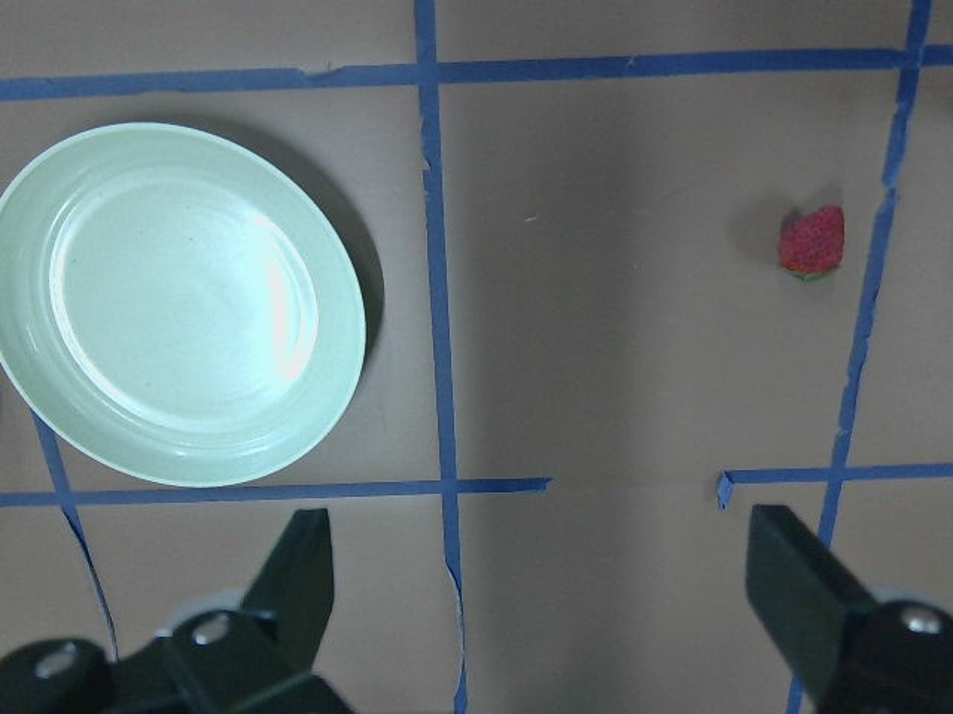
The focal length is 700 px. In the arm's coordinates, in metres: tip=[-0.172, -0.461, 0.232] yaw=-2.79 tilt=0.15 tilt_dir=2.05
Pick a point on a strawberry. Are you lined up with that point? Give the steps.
Strawberry: pixel (812, 244)
Where the gripper would land: (508, 275)
Gap right in the image ≈ 0.150 m
Gap up in the image ≈ 0.020 m
Image right, in the arm's axes = (cos(yaw), sin(yaw)) = (cos(-2.79), sin(-2.79)) = (-0.939, -0.344)
Image up, in the arm's axes = (-sin(yaw), cos(yaw)) = (0.344, -0.939)
Move = gap right · image right + gap up · image up = 0.150 · (-0.939, -0.344) + 0.020 · (0.344, -0.939) = (-0.134, -0.070) m
Goal = tip + move = (-0.172, -0.461) + (-0.134, -0.070) = (-0.306, -0.531) m
Distance to move = √((-0.134)² + (-0.070)²) = 0.151 m
Lined up (within 0.02 m)? 0.151 ≥ 0.02, so no
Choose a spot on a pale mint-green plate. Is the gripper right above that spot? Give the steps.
Pale mint-green plate: pixel (183, 311)
Where the gripper would land: (508, 275)
Gap right in the image ≈ -0.179 m
Gap up in the image ≈ -0.014 m
Image right, in the arm's axes = (cos(yaw), sin(yaw)) = (cos(-2.79), sin(-2.79)) = (-0.939, -0.344)
Image up, in the arm's axes = (-sin(yaw), cos(yaw)) = (0.344, -0.939)
Move = gap right · image right + gap up · image up = -0.179 · (-0.939, -0.344) + (-0.014) · (0.344, -0.939) = (0.163, 0.075) m
Goal = tip + move = (-0.172, -0.461) + (0.163, 0.075) = (-0.009, -0.386) m
Distance to move = √(0.163² + 0.075²) = 0.179 m
Lined up (within 0.02 m)? 0.179 ≥ 0.02, so no
